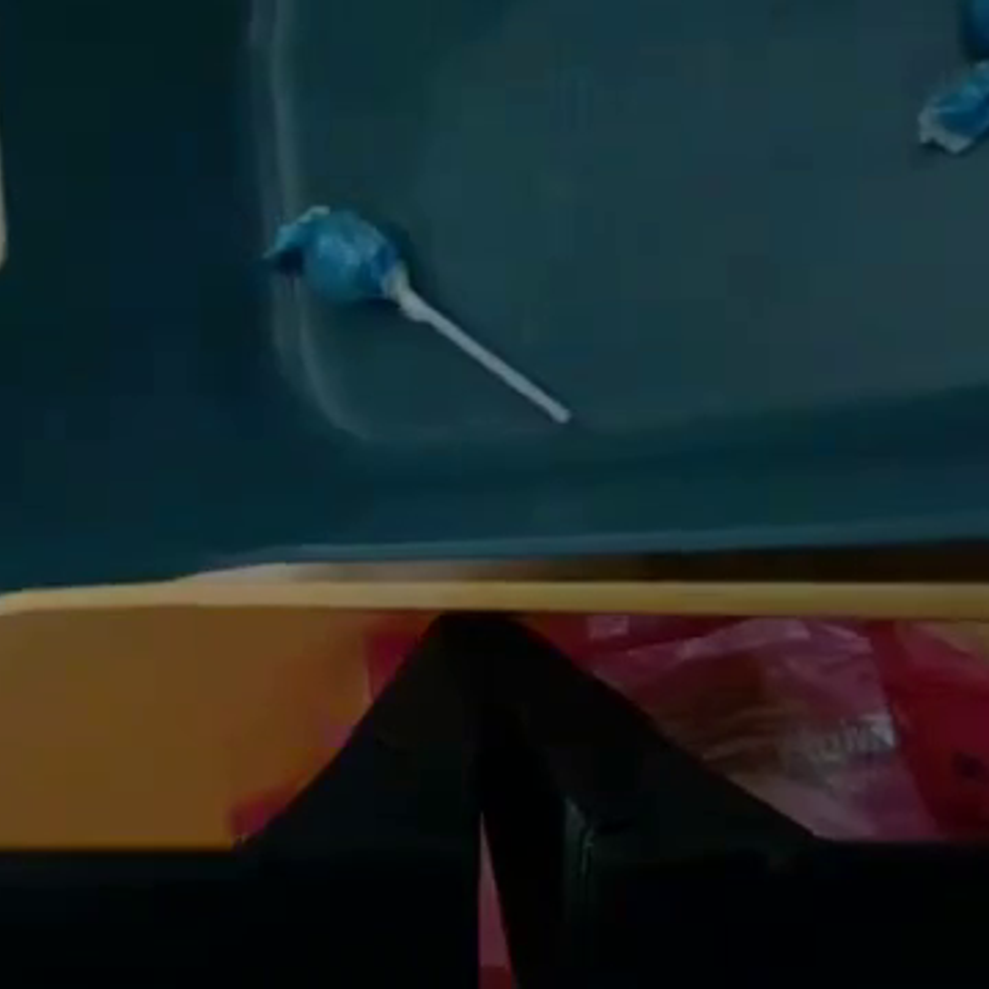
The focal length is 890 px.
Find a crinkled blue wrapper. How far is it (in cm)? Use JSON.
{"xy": [333, 245], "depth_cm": 22.7}
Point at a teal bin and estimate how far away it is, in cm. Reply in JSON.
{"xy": [877, 342], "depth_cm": 16.9}
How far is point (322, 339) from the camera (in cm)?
23.6
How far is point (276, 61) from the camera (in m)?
0.236
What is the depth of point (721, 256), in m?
0.182
